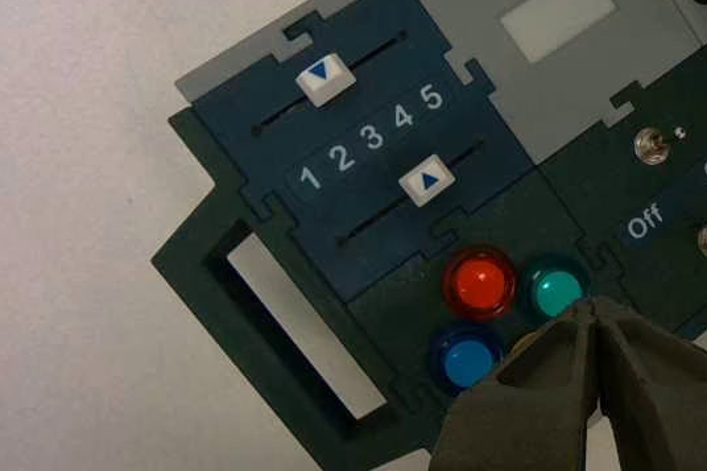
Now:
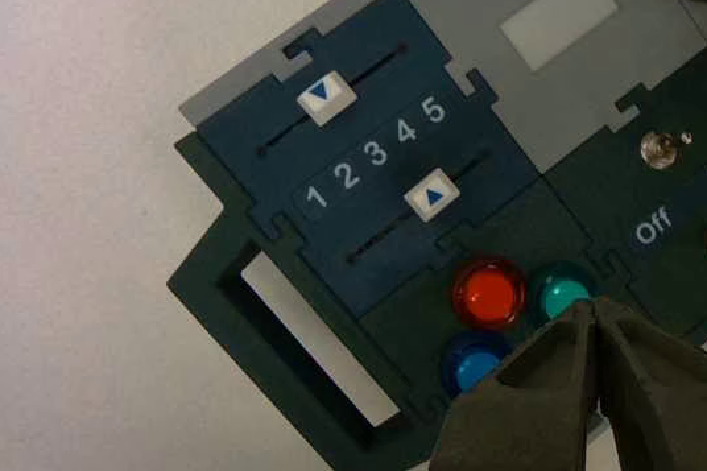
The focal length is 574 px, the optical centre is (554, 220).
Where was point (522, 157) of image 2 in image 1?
[518, 148]
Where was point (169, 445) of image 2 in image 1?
[139, 440]
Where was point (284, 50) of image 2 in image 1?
[284, 31]
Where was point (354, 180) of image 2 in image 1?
[348, 162]
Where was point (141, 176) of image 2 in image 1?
[128, 160]
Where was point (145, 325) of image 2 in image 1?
[122, 313]
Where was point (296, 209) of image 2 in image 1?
[288, 189]
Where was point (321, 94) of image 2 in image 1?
[320, 73]
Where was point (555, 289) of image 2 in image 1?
[547, 281]
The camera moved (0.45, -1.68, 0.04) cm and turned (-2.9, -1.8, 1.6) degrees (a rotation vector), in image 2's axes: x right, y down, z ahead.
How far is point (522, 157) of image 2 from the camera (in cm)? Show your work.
In image 1: (518, 148)
Lens distortion: small
Without the rotation = (518, 148) rotated by (2.9, 1.8, -1.6) degrees = (533, 119)
Parallax in y = 119 - 157 = -38 px
Pixels from centre = 119 - 220 = -101 px
Depth = (focal length * move down - pixels from centre * move ahead) / parallax = (574 * (-1.68) - (-101) * 0.04) / (-38) = (-964.32 - (-4.04)) / (-38) = -960.28 / (-38) = 25.3 cm
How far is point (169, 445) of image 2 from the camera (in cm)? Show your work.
In image 1: (139, 440)
Lens distortion: small
Without the rotation = (139, 440) rotated by (2.9, 1.8, -1.6) degrees = (179, 414)
Parallax in y = 414 - 445 = -31 px
Pixels from centre = 414 - 220 = 194 px
Depth = (focal length * move down - pixels from centre * move ahead) / parallax = (574 * (-1.68) - 194 * 0.04) / (-31) = (-964.32 - 7.76) / (-31) = -972.08 / (-31) = 31.4 cm
